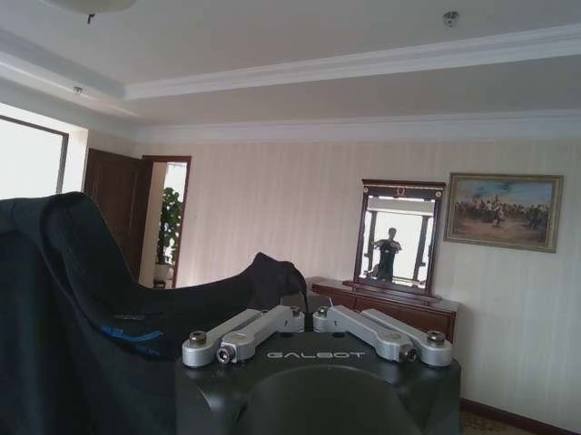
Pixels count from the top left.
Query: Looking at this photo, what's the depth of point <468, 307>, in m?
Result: 2.964 m.
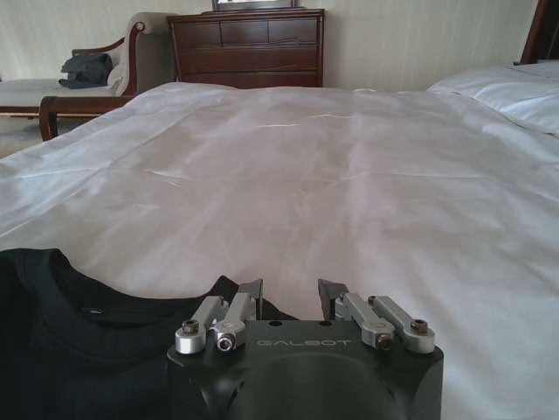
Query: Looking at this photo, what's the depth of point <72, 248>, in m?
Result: 0.368 m.
